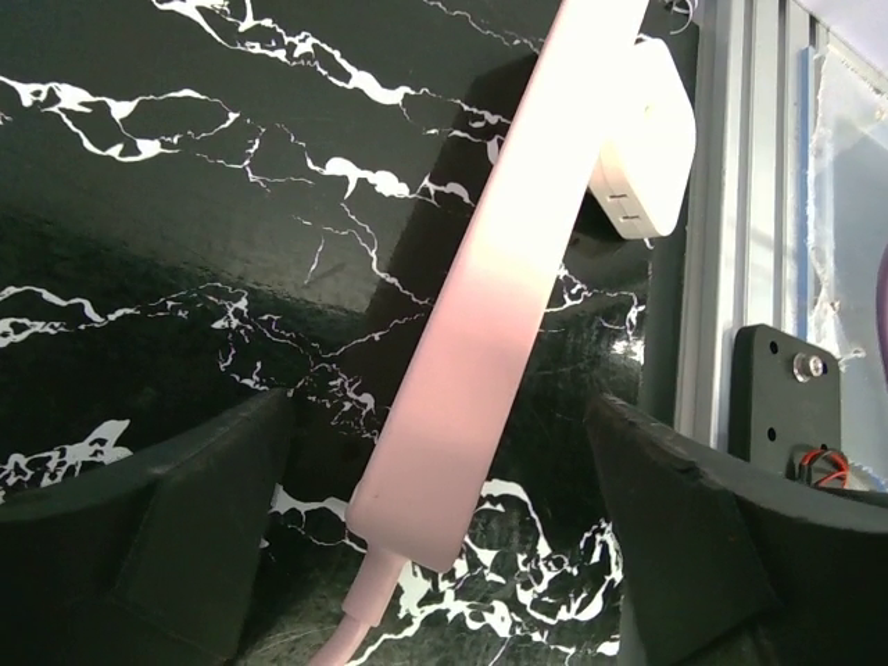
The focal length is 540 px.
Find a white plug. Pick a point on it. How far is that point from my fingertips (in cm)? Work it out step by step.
Where the fingertips would meet: pixel (439, 408), depth ≈ 14.9 cm
White plug: pixel (643, 167), depth ≈ 19.9 cm
Ahead = object depth - fingertip depth = 19.9 - 14.9 = 5.0 cm
Right of the fingertips ≈ 7.5 cm
Down from the fingertips ≈ -8.3 cm
Distance = √(ahead² + right² + down²) = √(5.0² + 7.5² + (-8.3)²) = 12.3 cm
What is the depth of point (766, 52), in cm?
30.1
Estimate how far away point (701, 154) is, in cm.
27.4
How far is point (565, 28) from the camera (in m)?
0.171
